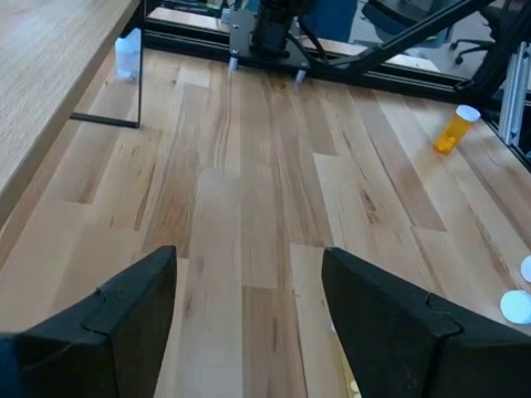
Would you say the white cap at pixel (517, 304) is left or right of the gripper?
Right.
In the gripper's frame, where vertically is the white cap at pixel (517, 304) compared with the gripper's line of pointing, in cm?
12.6 cm down.
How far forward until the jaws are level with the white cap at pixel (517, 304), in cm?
15.3 cm.
